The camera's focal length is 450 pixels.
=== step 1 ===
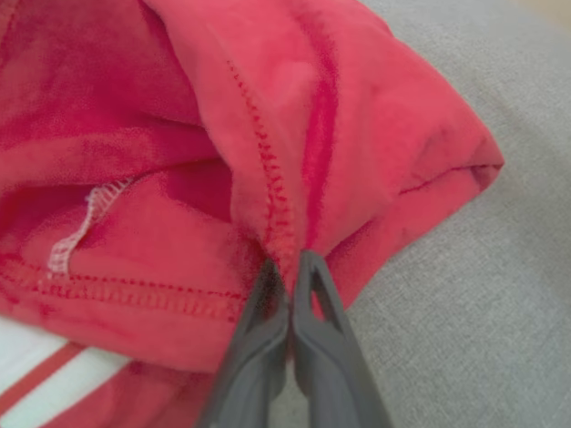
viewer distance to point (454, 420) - 13.2 centimeters
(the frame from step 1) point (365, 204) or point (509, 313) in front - Point (365, 204)
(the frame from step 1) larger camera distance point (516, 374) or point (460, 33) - Point (460, 33)
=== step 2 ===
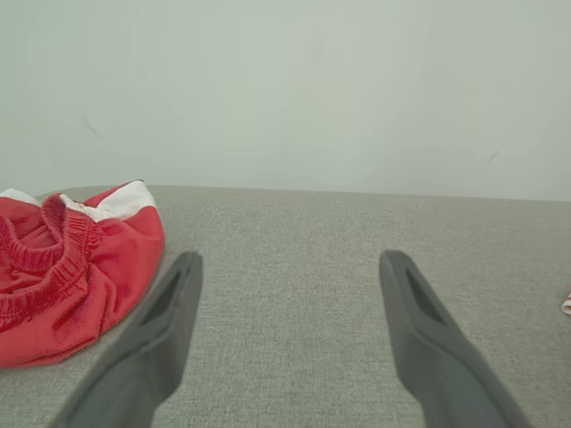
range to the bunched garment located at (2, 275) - 27.7 centimeters
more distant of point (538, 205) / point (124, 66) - Point (124, 66)
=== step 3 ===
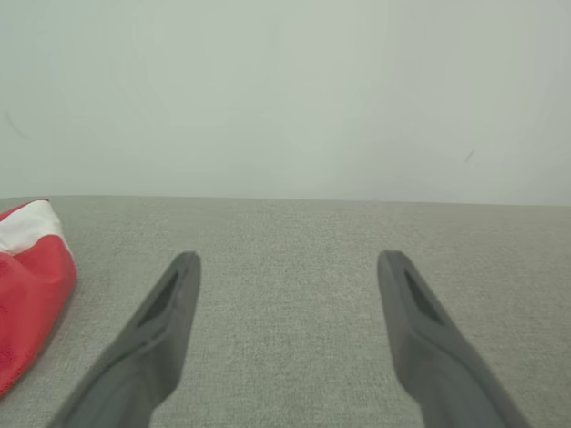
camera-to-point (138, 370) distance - 7.5 centimeters
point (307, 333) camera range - 24.5 centimeters
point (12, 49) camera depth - 50.9 centimeters
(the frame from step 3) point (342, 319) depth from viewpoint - 25.7 centimeters
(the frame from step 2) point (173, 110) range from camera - 62.4 centimeters
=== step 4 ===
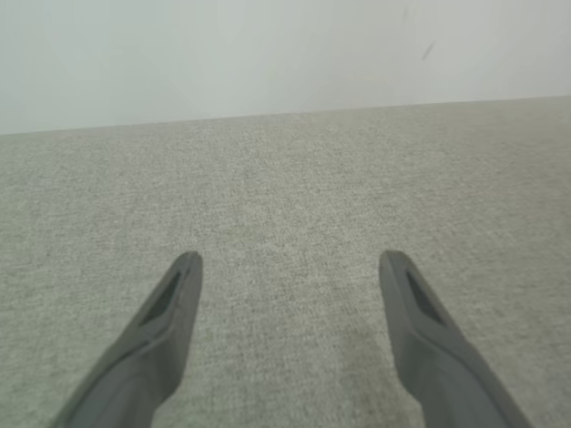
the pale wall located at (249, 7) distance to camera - 41.6 centimeters
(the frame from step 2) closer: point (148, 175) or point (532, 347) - Point (532, 347)
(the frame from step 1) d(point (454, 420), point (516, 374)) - 3.6 centimeters
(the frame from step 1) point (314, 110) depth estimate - 15.4 centimeters
